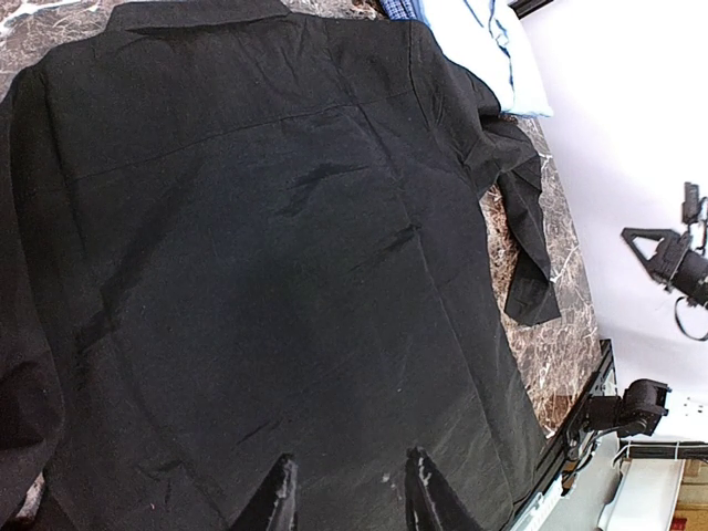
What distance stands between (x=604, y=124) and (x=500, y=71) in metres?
0.341

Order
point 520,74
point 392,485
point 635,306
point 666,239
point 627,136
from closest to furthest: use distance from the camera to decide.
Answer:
point 392,485
point 666,239
point 520,74
point 627,136
point 635,306

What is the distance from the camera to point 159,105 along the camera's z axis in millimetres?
226

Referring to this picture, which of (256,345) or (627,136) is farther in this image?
(627,136)

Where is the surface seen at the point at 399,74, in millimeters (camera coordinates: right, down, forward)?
(57, -198, 355)

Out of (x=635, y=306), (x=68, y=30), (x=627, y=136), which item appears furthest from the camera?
(x=635, y=306)

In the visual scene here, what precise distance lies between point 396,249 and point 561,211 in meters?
0.434

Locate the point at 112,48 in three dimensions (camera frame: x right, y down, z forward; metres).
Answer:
(-0.165, -0.156, 0.204)

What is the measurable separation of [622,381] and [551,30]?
0.769 meters

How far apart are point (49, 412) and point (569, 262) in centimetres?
69.7

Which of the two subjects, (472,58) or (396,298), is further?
(472,58)

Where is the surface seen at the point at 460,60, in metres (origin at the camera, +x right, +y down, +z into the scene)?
(0.137, -0.243, 0.387)

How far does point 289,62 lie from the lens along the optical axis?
0.965ft

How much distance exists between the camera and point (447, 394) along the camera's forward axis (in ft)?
1.123

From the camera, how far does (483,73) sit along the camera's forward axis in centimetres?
40.2

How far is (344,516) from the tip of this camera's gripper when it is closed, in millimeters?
220

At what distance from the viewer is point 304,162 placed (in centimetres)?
29.0

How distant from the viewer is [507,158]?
0.405m

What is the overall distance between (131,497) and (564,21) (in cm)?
93.2

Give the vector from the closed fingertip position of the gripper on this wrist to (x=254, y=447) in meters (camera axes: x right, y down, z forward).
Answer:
(-0.062, 0.067, 0.139)

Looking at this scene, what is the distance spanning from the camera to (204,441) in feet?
0.696

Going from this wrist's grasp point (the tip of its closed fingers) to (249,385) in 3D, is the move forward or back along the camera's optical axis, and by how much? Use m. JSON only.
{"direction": "forward", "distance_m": 0.146}

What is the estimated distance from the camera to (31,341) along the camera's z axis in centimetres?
15.5

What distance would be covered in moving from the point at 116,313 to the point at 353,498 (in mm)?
223

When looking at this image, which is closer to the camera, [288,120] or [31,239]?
[31,239]

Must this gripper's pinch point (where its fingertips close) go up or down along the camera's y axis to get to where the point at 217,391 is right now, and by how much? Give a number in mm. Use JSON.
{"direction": "down", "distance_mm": 25}

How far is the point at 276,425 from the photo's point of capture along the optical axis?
24.3cm
